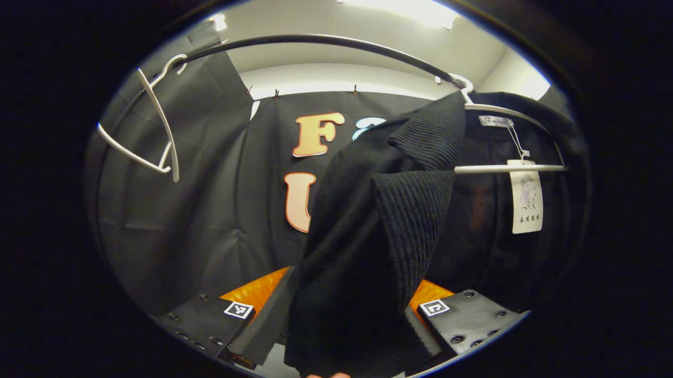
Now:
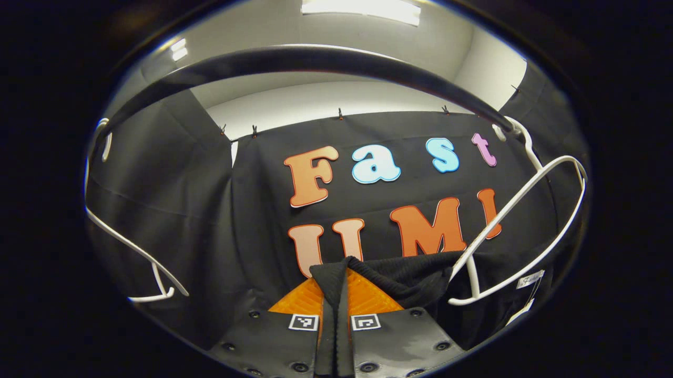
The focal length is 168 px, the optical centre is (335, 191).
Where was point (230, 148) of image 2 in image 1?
[252, 105]
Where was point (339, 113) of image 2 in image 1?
[354, 89]
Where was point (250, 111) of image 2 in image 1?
[277, 78]
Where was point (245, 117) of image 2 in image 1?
[271, 83]
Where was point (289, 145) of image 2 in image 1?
[304, 108]
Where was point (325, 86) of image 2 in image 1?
[352, 67]
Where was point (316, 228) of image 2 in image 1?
[309, 176]
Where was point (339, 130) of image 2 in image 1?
[350, 102]
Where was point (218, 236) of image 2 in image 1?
[223, 174]
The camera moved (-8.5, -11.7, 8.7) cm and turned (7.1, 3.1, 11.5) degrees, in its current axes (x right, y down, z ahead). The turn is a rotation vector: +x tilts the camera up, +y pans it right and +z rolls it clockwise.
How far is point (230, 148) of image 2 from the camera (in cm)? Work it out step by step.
In image 1: (252, 105)
Lens distortion: too large to triangulate
Depth ≈ 82.8 cm
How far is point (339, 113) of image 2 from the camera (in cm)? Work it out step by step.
In image 1: (354, 89)
Lens distortion: too large to triangulate
Depth ≈ 83.7 cm
